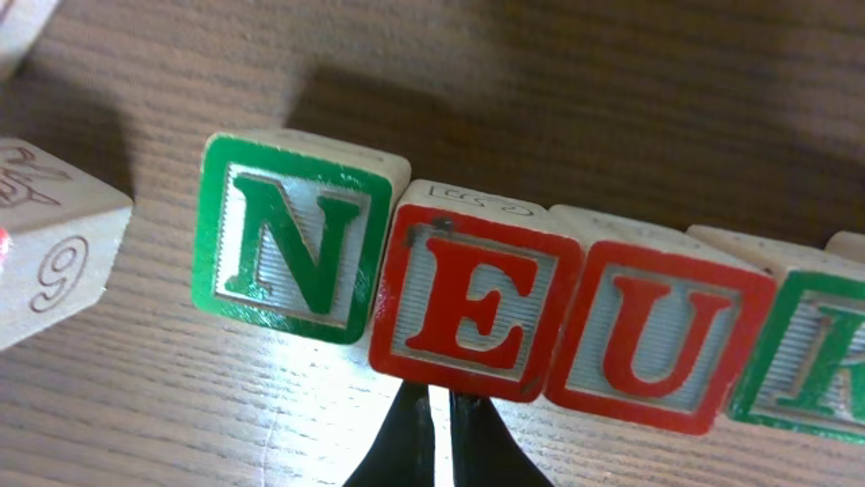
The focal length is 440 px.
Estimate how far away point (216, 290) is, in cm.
6.9
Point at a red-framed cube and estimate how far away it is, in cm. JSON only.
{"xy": [481, 259], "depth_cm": 6.6}
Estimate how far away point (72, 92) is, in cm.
9.6
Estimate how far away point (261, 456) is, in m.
0.12
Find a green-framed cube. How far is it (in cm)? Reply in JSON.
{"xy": [302, 190], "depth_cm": 6.4}
